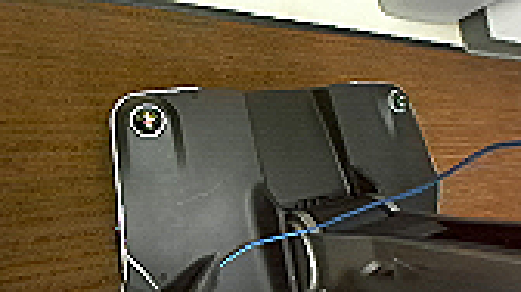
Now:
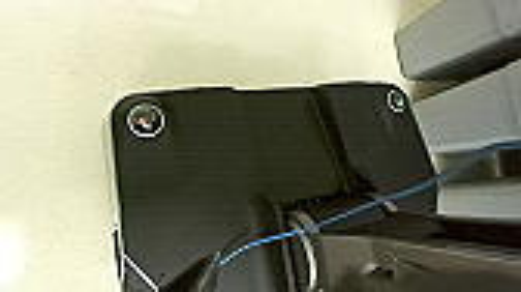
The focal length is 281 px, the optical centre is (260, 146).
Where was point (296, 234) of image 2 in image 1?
[299, 234]
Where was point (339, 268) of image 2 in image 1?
[341, 268]
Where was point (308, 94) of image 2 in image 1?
[309, 95]
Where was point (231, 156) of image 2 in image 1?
[232, 156]
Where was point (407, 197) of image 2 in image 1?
[408, 197]
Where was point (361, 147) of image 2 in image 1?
[361, 147]
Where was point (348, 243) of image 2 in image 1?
[348, 242]
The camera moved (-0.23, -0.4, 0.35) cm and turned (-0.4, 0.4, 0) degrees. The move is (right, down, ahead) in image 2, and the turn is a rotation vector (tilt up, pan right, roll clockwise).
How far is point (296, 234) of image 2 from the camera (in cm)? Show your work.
Match in image 1: (299, 234)
Lens distortion: small
With the camera's turn undone = (299, 234) rotated by (0.4, -0.4, 0) degrees = (297, 232)
Parallax in y = 232 - 234 = -2 px, too small to triangulate
Depth ≈ 38.9 cm
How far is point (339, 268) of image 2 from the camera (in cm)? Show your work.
Match in image 1: (341, 268)
Lens distortion: small
With the camera's turn undone = (341, 268) rotated by (0.4, -0.4, 0) degrees = (339, 265)
Parallax in y = 265 - 268 = -3 px, too small to triangulate
Depth ≈ 34.4 cm
